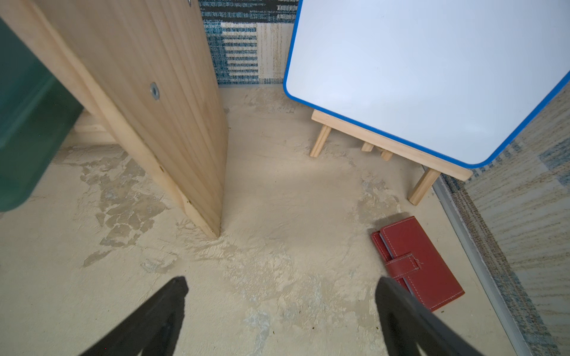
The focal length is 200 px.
Decreasing the gripper's distance from the whiteboard at [432, 77] requires a lateral move to the right.
The red wallet is the target; the vertical direction the whiteboard at [432, 77] needs to travel in the image is down.
As viewed by the camera, the gripper fingers sit, relative to the red wallet, on the left.
